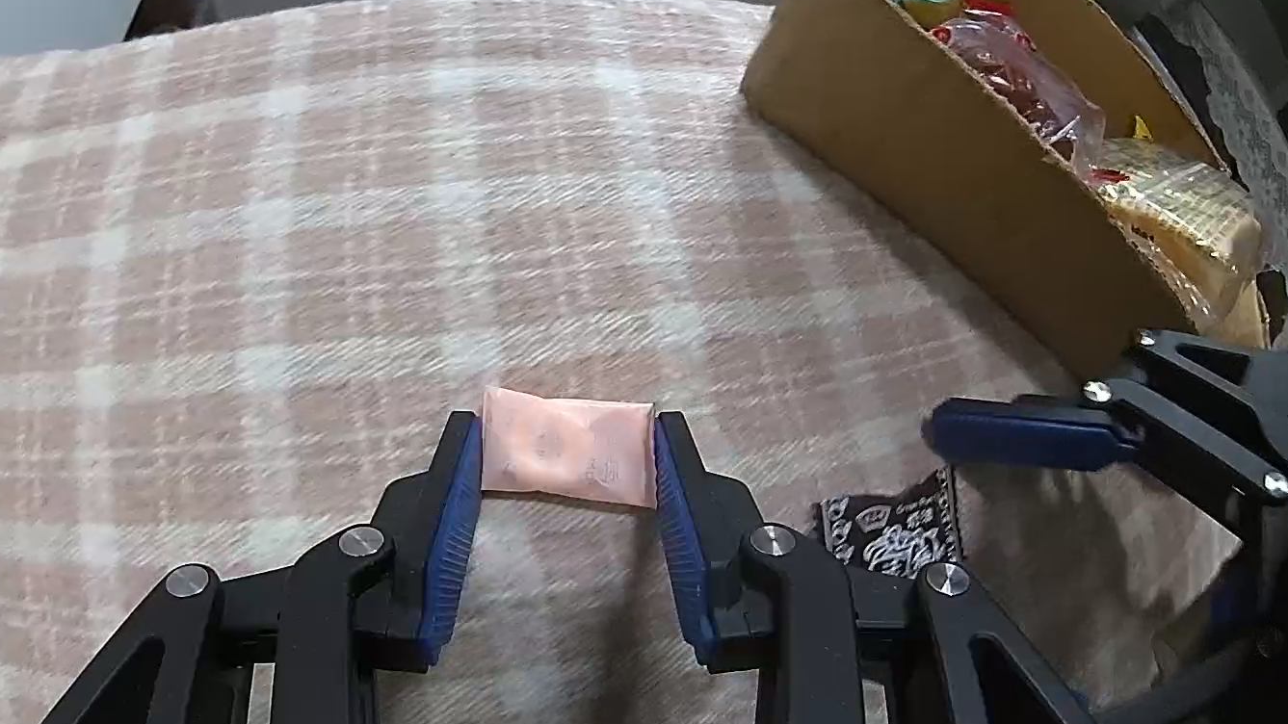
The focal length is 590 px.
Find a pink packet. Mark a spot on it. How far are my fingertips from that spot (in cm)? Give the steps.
Where the fingertips would meet: at (566, 431), depth: about 13.1 cm
Pink packet: at (569, 447), depth: about 12.1 cm
Ahead = object depth - fingertip depth = 12.1 - 13.1 = -1.0 cm
Right of the fingertips: about 0.1 cm
Down from the fingertips: about 0.1 cm
Distance = sqrt(ahead^2 + right^2 + down^2) = sqrt((-1.0)^2 + 0.1^2 + 0.1^2) = 1.0 cm
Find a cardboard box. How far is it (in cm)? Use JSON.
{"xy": [843, 73], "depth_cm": 13.8}
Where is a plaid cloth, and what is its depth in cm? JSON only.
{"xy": [200, 286], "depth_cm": 12.2}
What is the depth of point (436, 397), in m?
0.124
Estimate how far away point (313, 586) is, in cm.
6.6
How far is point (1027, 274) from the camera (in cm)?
14.2
